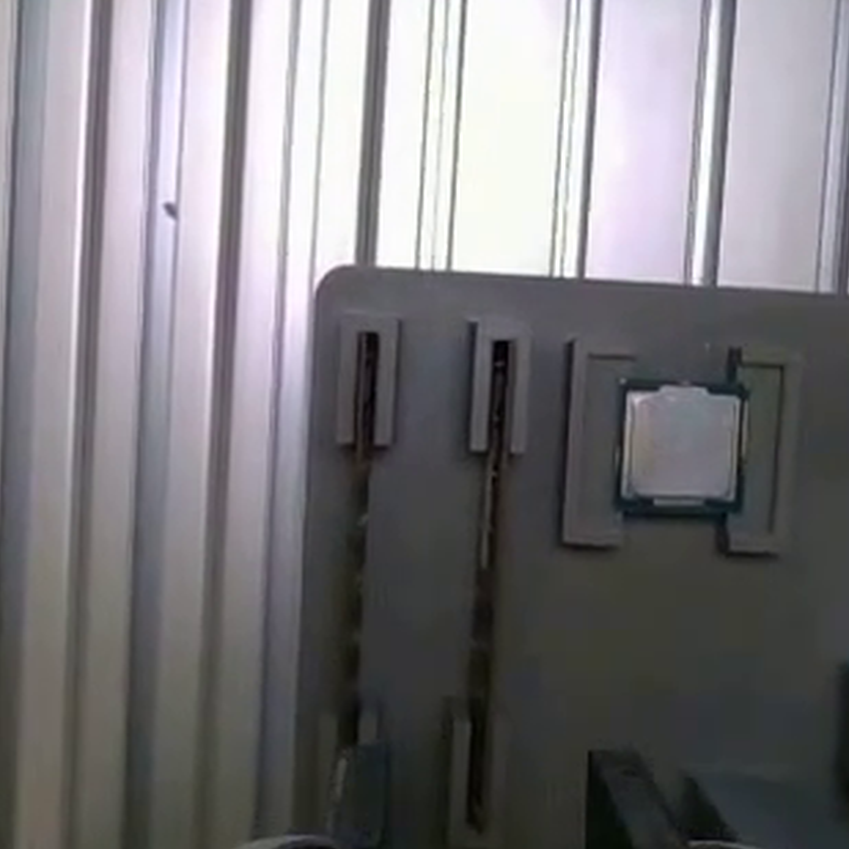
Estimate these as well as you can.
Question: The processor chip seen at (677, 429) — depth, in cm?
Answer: 30.0 cm

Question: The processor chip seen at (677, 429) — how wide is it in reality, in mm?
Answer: 33 mm

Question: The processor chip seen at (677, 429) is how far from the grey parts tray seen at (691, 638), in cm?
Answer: 6.3 cm

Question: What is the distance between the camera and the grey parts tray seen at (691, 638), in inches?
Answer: 12.4 in

